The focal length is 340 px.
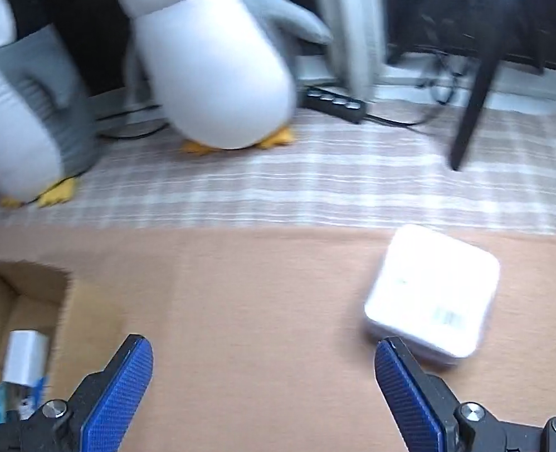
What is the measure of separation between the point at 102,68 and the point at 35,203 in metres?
0.19

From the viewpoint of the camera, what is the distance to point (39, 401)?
189mm

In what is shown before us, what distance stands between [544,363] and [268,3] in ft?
1.01

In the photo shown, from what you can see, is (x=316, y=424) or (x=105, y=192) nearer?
(x=316, y=424)

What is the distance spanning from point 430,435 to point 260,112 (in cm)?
25.0

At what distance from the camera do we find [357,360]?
7.52 inches

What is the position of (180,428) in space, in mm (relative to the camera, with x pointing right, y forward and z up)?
(-62, 187, -129)

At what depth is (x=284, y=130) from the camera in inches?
11.86

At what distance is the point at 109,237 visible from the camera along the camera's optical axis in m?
0.29

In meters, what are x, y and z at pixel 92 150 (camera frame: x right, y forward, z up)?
(-0.212, 0.348, 0.090)

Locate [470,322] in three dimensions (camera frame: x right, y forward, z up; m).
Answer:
(0.107, 0.164, -0.052)

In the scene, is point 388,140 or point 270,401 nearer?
point 270,401

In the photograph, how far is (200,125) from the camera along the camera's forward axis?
0.27 meters

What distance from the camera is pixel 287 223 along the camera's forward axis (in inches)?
10.13

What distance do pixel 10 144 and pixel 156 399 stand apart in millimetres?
304

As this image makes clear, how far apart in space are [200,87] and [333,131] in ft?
0.41

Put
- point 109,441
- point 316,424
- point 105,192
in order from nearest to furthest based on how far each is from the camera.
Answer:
1. point 109,441
2. point 316,424
3. point 105,192

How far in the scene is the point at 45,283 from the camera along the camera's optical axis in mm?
231

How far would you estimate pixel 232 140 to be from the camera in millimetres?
287

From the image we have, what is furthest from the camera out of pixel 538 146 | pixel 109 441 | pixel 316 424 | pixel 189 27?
pixel 538 146

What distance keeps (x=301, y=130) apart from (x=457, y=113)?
153 mm

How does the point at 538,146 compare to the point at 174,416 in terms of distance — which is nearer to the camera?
the point at 174,416

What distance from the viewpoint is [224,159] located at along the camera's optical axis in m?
0.31
